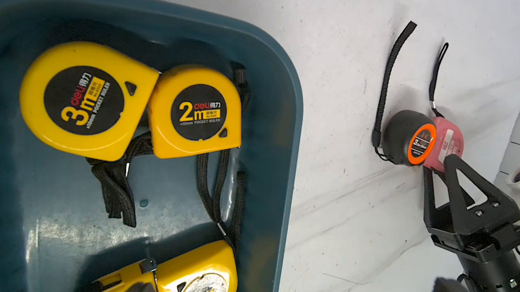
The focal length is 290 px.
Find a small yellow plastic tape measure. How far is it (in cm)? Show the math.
Pixel: (86, 89)
Edges: (58, 149), (106, 47)
Apparent span = √((106 − 58)² + (149 − 47)²) = 113 px
Actual span ≈ 5.5 cm
Distance from the camera = focal length × actual span ÷ apparent span = 290 × 5.5 ÷ 113 = 14.1 cm
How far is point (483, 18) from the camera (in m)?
0.390
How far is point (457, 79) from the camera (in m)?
0.392
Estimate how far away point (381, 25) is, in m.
0.291
